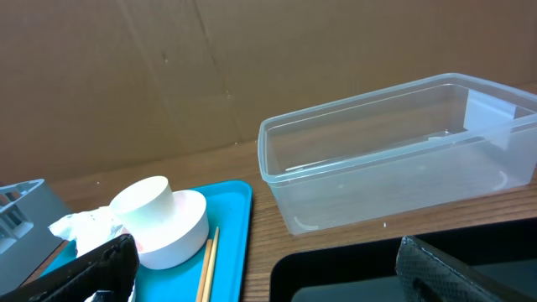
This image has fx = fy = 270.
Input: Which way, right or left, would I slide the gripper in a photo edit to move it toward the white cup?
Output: left
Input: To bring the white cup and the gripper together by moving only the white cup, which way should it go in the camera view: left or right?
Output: right
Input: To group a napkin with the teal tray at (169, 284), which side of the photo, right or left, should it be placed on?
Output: left
